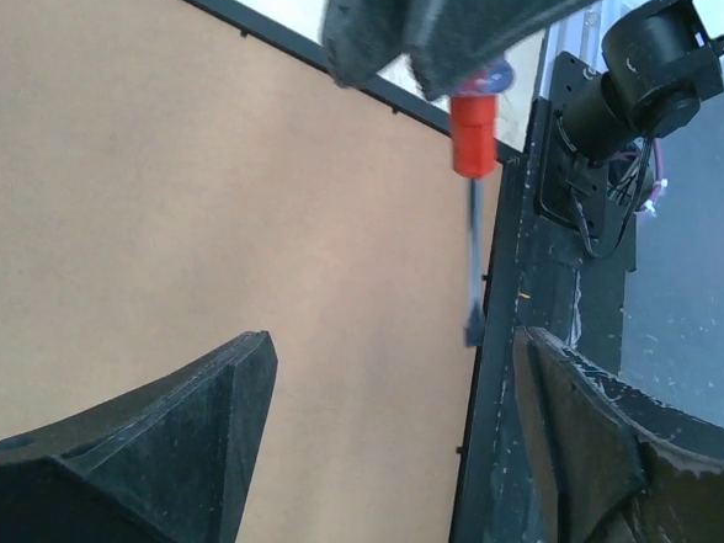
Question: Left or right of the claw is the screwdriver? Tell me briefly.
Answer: Hmm, right.

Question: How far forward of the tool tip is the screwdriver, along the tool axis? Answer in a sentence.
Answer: That'd be 0.025 m.

